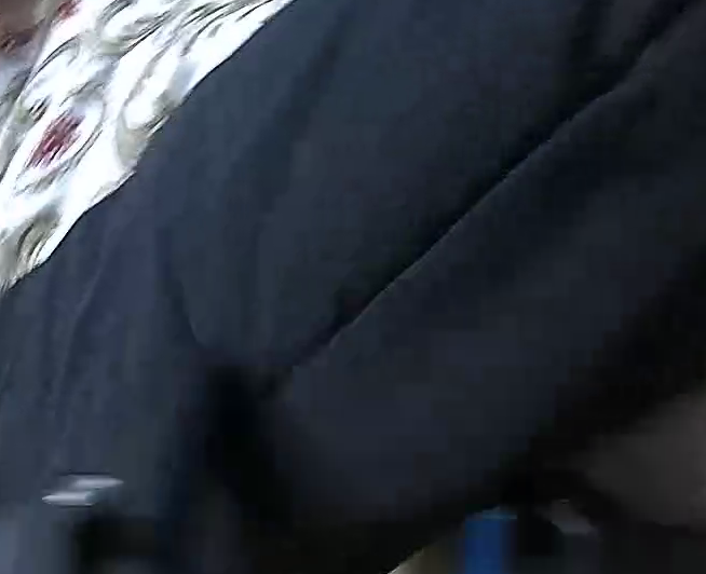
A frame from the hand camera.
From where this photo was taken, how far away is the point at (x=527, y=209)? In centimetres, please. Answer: 8.3cm.
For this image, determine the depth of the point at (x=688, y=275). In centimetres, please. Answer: 7.8cm.
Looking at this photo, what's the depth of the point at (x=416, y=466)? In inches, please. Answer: 3.6in.
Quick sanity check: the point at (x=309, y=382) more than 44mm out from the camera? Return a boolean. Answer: True
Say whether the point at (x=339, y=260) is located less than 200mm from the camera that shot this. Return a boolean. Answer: True
